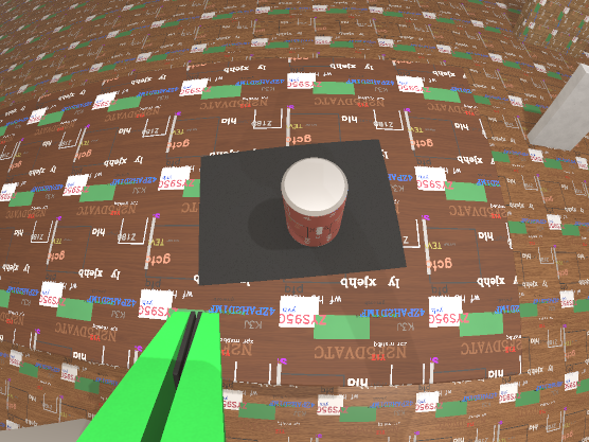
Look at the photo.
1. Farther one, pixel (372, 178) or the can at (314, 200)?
pixel (372, 178)
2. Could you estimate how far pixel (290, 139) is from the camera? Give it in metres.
0.534 m
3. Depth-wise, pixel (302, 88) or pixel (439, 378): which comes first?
pixel (439, 378)
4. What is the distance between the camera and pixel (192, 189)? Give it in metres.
0.507 m
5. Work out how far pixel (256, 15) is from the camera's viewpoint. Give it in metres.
1.766 m
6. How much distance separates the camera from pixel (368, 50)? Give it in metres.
1.605 m
